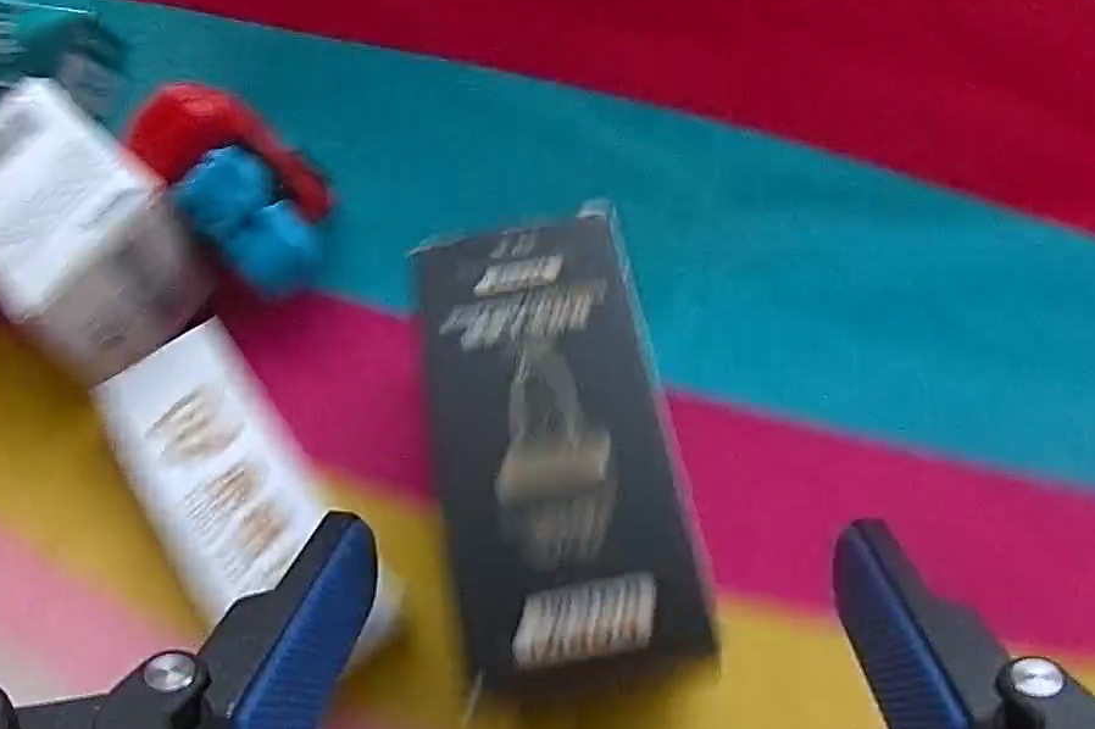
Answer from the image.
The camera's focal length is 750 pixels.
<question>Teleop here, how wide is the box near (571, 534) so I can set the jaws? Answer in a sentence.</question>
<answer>The box near (571, 534) is approximately 41 millimeters in width.</answer>
